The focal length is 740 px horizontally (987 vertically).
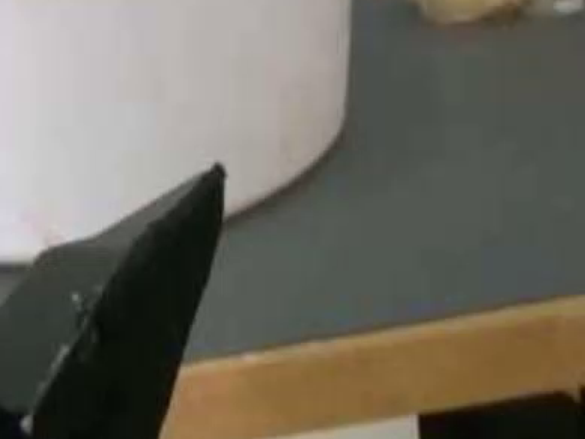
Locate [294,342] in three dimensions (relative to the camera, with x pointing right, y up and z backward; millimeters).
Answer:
(1, -29, -234)

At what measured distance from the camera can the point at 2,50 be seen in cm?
24.8

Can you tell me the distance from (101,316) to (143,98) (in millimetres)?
162

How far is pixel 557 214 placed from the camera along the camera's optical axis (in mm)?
257

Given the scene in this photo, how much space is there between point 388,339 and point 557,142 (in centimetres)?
12.4

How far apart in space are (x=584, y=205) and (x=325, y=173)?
0.360 feet

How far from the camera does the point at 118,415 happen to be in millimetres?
106

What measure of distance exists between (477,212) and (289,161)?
7.7cm

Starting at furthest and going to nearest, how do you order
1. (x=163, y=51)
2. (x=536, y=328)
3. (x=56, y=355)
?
(x=163, y=51) → (x=536, y=328) → (x=56, y=355)

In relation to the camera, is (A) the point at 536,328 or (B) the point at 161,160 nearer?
(A) the point at 536,328

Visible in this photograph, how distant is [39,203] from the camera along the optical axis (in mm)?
275

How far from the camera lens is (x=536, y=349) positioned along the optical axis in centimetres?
22.4

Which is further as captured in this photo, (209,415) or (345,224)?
(345,224)

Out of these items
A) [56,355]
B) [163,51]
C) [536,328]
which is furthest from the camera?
[163,51]

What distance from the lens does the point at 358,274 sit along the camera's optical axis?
25.3 cm

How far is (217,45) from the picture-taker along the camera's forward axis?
26.0 centimetres

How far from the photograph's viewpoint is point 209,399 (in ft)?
0.784

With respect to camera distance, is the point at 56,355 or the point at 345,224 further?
the point at 345,224

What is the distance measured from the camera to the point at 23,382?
0.304 ft

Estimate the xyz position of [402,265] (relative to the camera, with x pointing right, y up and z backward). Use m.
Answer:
(0.039, -0.012, -0.252)

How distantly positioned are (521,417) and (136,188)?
117.2 cm

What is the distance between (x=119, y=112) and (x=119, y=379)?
161 millimetres

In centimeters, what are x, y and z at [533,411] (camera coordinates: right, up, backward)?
(44.8, -27.0, -131.3)
